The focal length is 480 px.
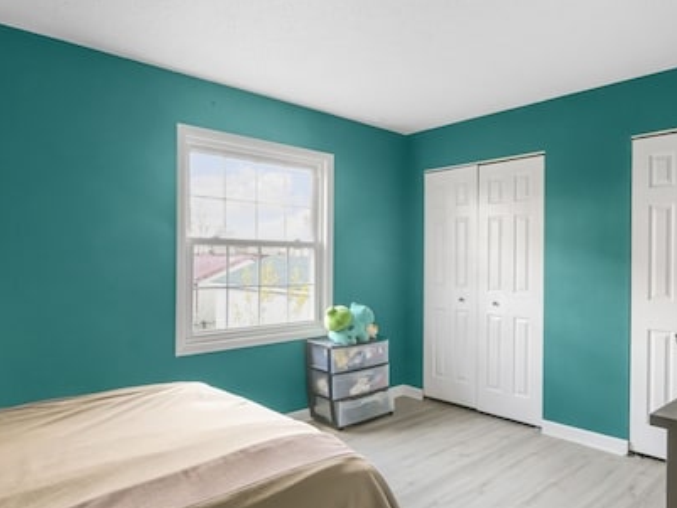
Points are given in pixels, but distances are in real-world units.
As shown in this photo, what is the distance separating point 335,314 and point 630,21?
107 inches

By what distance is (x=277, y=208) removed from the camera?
12.9 ft

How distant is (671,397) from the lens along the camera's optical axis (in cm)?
275

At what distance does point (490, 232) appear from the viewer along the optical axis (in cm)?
394

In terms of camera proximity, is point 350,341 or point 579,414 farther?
point 350,341

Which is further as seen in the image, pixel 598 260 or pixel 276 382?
pixel 276 382

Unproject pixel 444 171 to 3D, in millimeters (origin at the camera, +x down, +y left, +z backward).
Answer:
(-754, -1004, -4337)

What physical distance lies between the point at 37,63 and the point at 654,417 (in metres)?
3.38

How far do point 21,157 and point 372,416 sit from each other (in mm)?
2824

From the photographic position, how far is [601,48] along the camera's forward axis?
2.64 meters

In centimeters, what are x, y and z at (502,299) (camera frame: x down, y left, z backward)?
(39, -139, -381)

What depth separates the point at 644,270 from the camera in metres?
2.90

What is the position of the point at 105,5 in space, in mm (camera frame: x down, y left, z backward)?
(-1200, 1099, -2636)

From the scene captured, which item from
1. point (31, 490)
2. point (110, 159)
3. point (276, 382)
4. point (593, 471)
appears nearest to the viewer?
point (31, 490)

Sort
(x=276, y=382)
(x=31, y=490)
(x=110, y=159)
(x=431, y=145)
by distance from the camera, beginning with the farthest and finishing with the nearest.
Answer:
(x=431, y=145) > (x=276, y=382) > (x=110, y=159) > (x=31, y=490)

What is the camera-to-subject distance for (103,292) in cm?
314

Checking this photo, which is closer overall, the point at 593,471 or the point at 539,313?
the point at 593,471

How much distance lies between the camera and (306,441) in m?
1.75

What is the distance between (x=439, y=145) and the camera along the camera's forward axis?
14.4ft

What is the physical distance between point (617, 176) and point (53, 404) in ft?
11.6

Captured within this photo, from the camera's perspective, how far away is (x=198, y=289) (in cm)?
354

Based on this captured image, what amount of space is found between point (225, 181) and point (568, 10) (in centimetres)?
248

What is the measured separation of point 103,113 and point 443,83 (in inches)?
84.6
